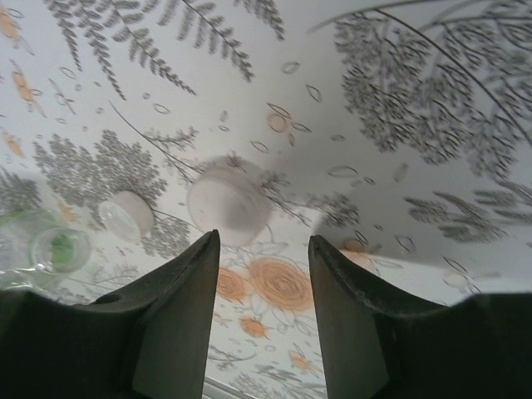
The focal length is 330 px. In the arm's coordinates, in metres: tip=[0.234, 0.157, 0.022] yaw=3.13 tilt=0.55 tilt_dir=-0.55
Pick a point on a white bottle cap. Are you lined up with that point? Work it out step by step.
White bottle cap: pixel (226, 203)
Where the gripper would land: (275, 226)
Gap right in the picture ~ -0.022 m
Gap up in the picture ~ 0.011 m
Picture right, in the arm's axes = (cos(yaw), sin(yaw)) = (cos(3.13), sin(3.13)) = (-1.000, 0.012)
Picture up, in the arm's axes = (-sin(yaw), cos(yaw)) = (-0.012, -1.000)
Move = gap right * picture right + gap up * picture up = -0.022 * (-1.000, 0.012) + 0.011 * (-0.012, -1.000) = (0.022, -0.011) m
New position = tip + move = (0.234, 0.157) + (0.022, -0.011) = (0.256, 0.146) m
Length of the move = sqrt(0.022**2 + (-0.011)**2) = 0.025 m
Lined up (within 0.02 m)? 0.025 >= 0.02, so no
